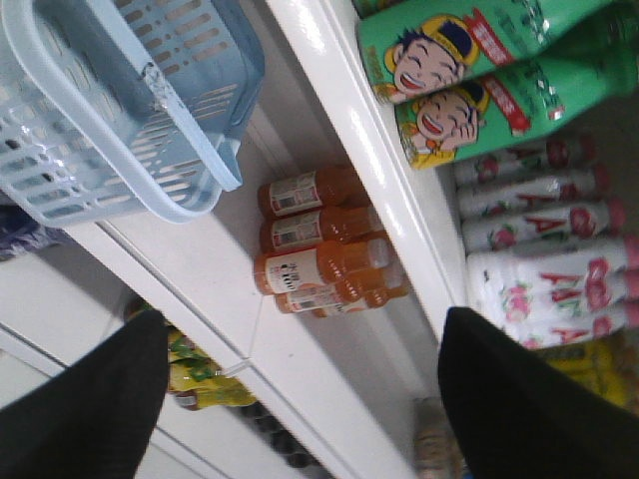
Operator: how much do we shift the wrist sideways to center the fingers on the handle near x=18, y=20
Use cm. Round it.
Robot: left 16 cm
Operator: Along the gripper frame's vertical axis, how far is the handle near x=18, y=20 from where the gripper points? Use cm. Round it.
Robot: up 8 cm
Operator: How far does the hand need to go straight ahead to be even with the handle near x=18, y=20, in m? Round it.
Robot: 0.21 m
